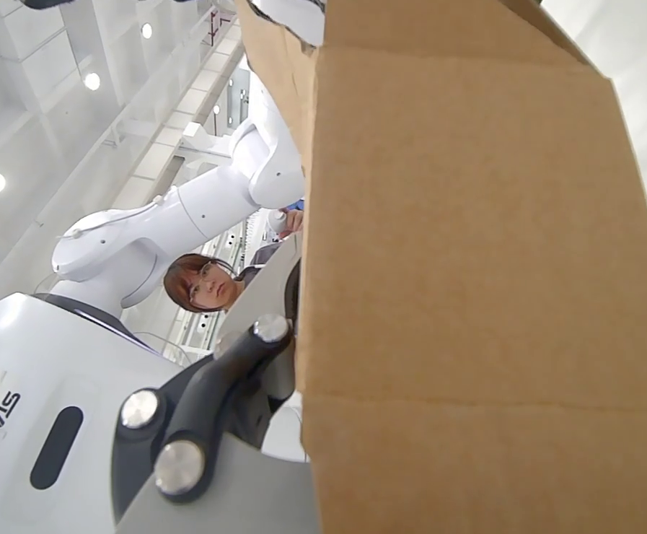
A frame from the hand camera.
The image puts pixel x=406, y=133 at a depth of 6.4 centimetres.
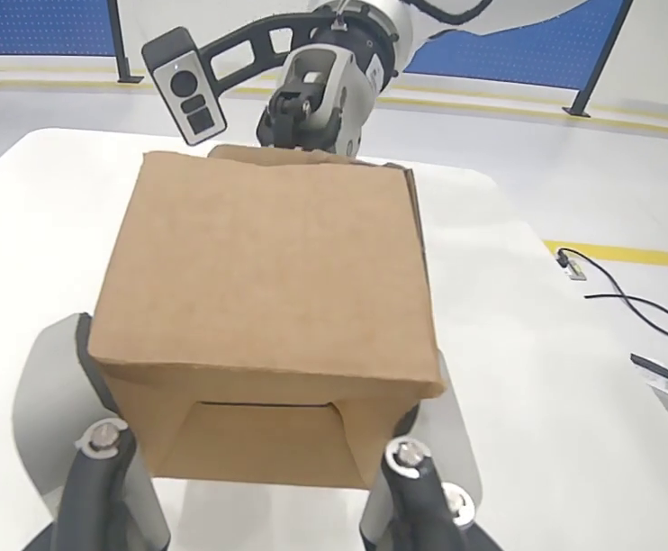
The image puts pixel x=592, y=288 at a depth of 156.5 centimetres.
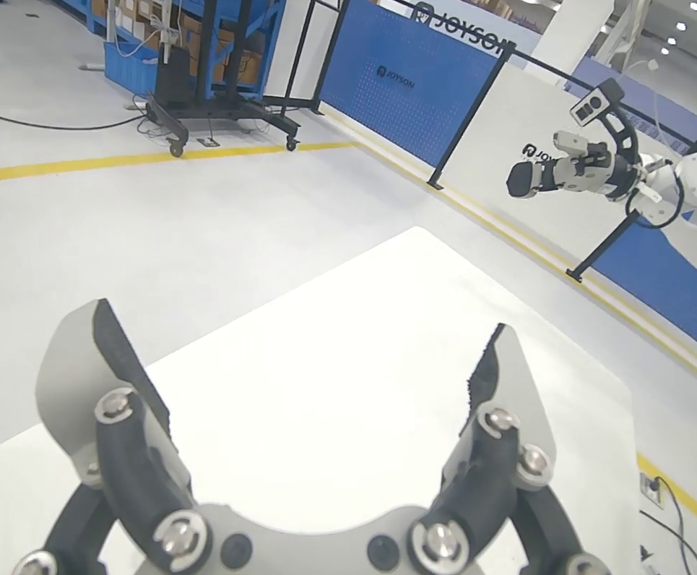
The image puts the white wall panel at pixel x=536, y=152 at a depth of 286.8 centimetres.
